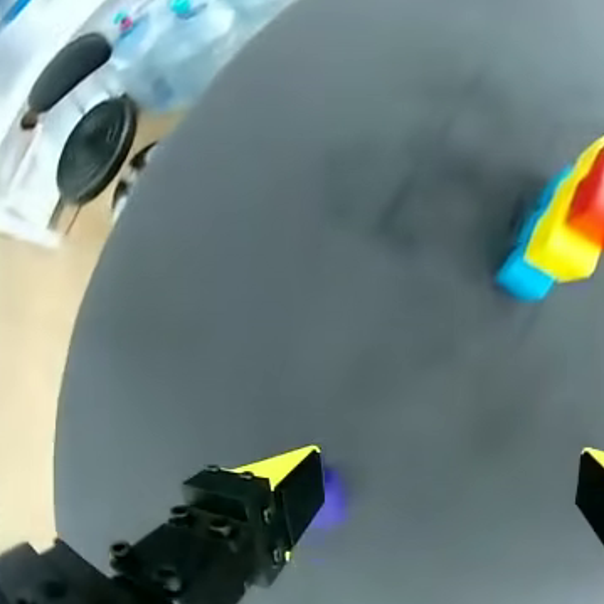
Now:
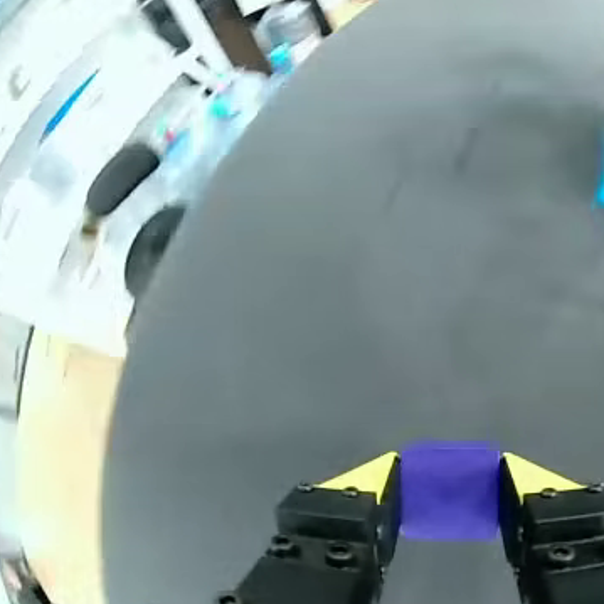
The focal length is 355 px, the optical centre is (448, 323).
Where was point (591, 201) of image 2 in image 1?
[491, 277]
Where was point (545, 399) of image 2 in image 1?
[409, 432]
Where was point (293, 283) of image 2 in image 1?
[228, 304]
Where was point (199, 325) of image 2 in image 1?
[144, 322]
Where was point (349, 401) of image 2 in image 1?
[270, 411]
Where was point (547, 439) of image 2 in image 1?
[405, 459]
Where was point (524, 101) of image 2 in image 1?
[468, 153]
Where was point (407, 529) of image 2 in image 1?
[313, 522]
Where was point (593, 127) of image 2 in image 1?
[519, 199]
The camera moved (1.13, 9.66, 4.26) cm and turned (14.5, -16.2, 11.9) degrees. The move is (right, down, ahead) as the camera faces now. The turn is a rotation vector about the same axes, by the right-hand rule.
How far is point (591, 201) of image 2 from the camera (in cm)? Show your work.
Same point in image 1: (491, 277)
Lens distortion: too large to triangulate
Depth by eye ≈ 20.3 cm
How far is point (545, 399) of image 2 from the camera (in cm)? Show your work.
Same point in image 1: (409, 432)
Lens distortion: small
Without the rotation = (409, 432) rotated by (-14.5, 16.2, -11.9) degrees = (549, 540)
Parallax in y = 540 - 399 = 141 px
Pixels from centre = 540 - 323 = 217 px
Depth = (focal length * move down - pixels from centre * move ahead) / parallax = (355 * 9.66 - 217 * 4.26) / 141 = (3429.3 - 924.42) / 141 = 2504.88 / 141 = 17.8 cm
